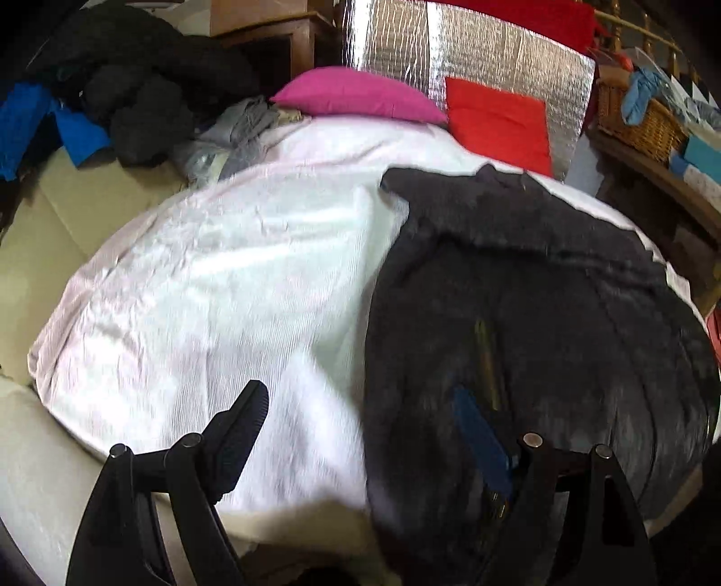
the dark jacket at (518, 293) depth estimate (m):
0.245
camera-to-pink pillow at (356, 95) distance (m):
0.484
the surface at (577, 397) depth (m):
0.162
